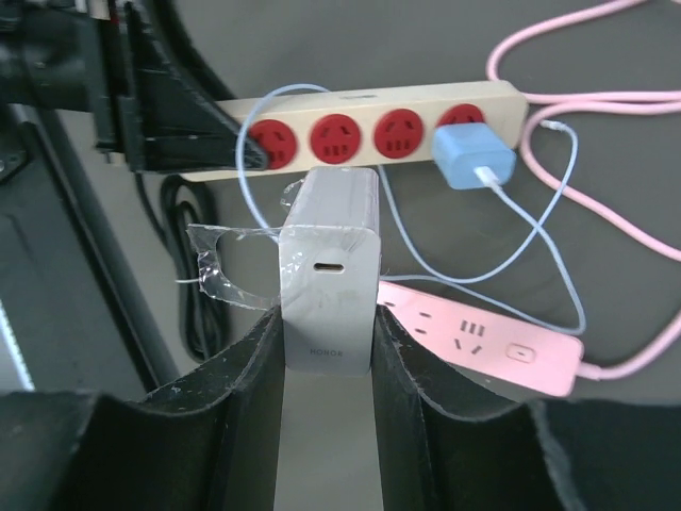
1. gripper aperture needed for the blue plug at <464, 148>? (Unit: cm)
5.2 centimetres
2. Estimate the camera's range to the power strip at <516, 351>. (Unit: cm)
29.6 centimetres
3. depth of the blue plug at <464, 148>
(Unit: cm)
26.5 centimetres
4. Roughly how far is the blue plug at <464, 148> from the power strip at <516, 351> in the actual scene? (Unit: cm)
14.8 centimetres
